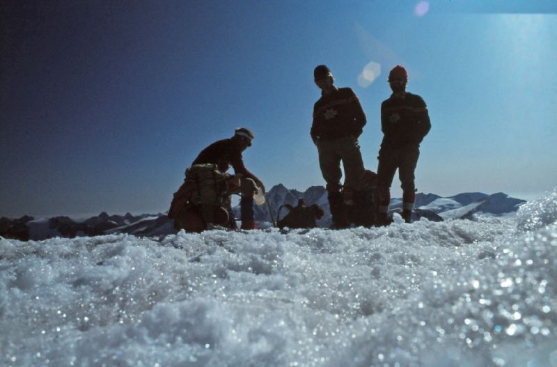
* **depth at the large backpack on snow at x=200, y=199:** 330.9 cm
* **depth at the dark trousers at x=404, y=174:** 405.0 cm
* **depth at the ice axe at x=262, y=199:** 429.3 cm
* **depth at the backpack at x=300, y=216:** 490.1 cm
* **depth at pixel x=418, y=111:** 409.0 cm
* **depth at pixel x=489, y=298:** 105.9 cm
